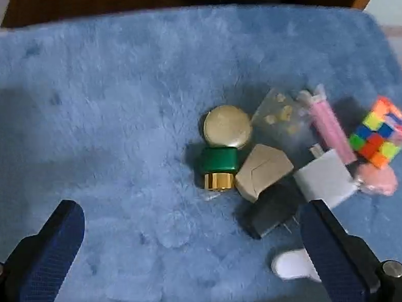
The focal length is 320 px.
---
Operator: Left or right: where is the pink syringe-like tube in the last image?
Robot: right
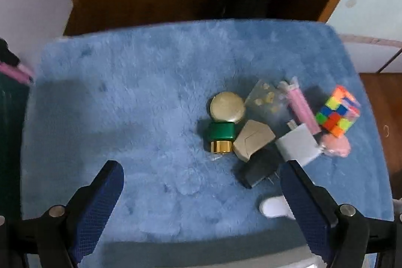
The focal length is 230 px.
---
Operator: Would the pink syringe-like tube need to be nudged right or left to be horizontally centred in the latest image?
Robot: left
